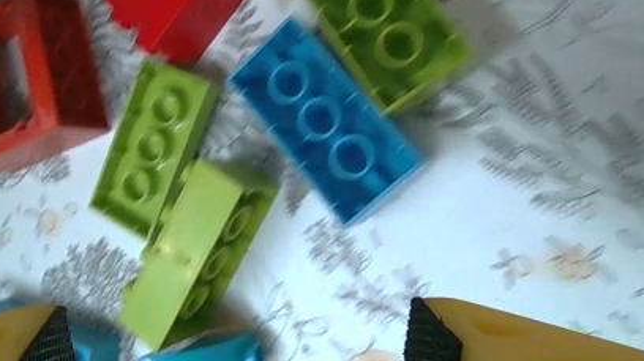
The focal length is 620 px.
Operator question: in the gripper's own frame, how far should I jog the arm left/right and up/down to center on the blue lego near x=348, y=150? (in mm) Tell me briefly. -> Go 36 millimetres to the right and 25 millimetres down.
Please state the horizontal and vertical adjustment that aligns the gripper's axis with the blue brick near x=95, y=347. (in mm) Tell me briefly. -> Go 52 millimetres to the left and 114 millimetres down.
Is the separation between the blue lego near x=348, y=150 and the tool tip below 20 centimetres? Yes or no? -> Yes.
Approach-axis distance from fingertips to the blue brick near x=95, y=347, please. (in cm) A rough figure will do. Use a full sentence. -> The approach depth from the fingertips to the blue brick near x=95, y=347 is about 10 centimetres.
